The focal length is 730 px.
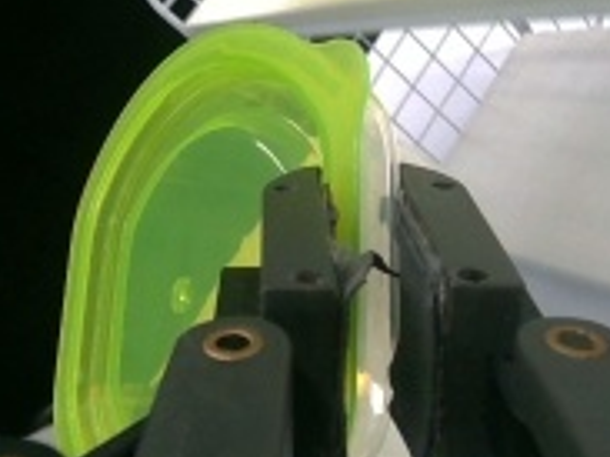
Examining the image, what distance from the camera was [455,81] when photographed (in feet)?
1.600

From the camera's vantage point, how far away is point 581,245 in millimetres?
352

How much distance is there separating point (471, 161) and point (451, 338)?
1.250ft

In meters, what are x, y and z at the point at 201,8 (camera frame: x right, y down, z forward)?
(-0.053, -0.113, 0.365)

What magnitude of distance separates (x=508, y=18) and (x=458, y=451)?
12.8cm

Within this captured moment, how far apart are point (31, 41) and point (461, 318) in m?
1.196

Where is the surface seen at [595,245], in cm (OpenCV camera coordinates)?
(13.8, 0.7, 34.7)

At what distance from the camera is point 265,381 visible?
6.9cm

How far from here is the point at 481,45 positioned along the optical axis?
1.540 feet

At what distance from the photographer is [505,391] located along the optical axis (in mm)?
77

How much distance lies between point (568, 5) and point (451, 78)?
337 millimetres

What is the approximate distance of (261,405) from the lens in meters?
0.066

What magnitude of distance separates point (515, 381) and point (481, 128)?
402 mm

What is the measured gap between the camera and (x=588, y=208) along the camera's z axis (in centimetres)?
36.2

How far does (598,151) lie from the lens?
0.376 m

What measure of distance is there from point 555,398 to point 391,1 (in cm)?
16.8

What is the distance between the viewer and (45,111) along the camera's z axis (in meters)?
1.184

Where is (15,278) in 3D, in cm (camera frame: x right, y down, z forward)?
(-49.4, 8.4, 123.4)
